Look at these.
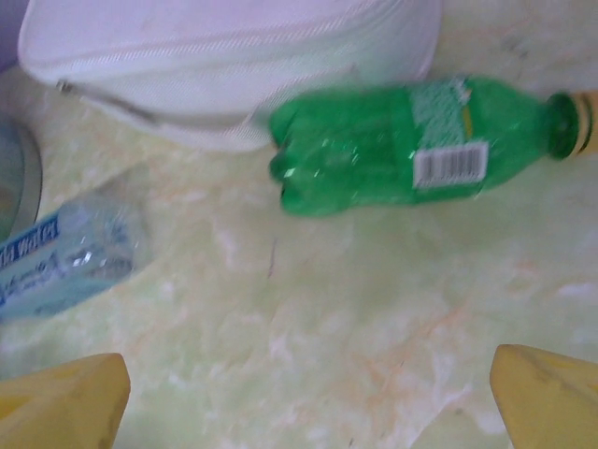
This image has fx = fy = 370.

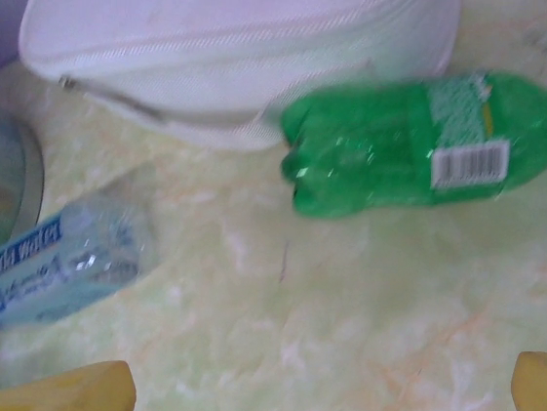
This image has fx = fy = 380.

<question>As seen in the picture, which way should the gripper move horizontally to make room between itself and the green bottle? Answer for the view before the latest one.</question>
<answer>Left</answer>
